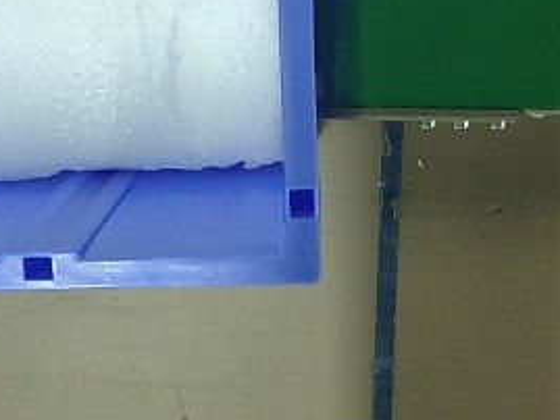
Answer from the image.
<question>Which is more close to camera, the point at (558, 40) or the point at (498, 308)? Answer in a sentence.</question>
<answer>Between the point at (498, 308) and the point at (558, 40), the nearer to the camera turns out to be the point at (558, 40).</answer>
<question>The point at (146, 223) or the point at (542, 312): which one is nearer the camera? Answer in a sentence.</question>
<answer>For the point at (146, 223) versus the point at (542, 312), closer to the camera is the point at (146, 223).</answer>
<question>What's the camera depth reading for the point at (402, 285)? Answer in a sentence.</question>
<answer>The point at (402, 285) lies at roughly 484 mm from the camera.</answer>
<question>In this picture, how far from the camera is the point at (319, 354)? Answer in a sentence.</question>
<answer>The point at (319, 354) has a depth from the camera of 495 mm.</answer>
